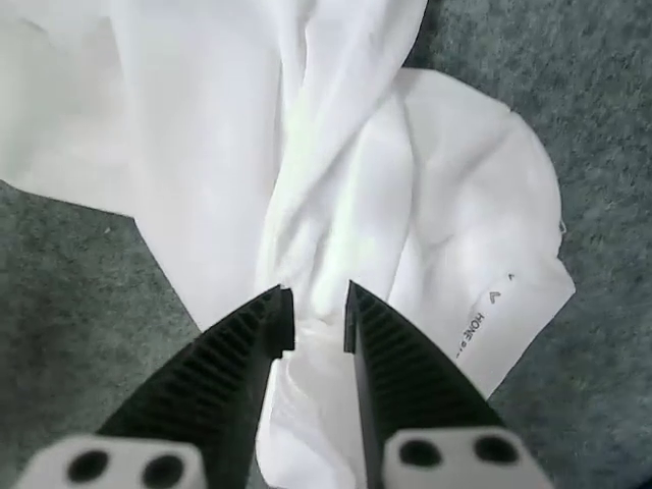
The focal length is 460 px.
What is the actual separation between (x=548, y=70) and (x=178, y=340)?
195mm

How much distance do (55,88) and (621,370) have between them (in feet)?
0.92

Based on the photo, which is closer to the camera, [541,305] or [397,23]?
[397,23]

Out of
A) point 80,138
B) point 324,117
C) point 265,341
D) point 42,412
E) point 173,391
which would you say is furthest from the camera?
point 42,412

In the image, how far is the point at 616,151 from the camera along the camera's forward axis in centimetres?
18.2

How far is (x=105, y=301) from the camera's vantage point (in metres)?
0.21

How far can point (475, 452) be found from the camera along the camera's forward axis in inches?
2.92

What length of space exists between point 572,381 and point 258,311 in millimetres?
183

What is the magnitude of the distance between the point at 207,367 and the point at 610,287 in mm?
184

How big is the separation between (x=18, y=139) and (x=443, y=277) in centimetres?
18.3

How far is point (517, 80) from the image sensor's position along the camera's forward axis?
174 mm

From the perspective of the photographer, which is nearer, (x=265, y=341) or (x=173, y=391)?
(x=173, y=391)

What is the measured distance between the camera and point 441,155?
6.93 inches

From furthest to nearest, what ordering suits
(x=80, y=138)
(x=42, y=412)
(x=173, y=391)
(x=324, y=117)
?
(x=42, y=412)
(x=80, y=138)
(x=324, y=117)
(x=173, y=391)

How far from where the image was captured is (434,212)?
0.18 metres

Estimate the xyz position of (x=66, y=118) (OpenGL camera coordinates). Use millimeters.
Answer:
(-101, 48, -186)

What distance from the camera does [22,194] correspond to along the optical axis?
0.20 m

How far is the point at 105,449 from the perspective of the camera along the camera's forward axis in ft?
0.24

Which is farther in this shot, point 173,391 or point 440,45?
point 440,45

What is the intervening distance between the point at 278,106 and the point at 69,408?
18.8 centimetres

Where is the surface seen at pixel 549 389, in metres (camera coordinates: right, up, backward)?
(0.114, -0.075, -0.231)

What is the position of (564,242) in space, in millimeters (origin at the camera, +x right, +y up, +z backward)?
(103, -2, -197)

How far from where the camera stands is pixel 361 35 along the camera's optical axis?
6.18 inches
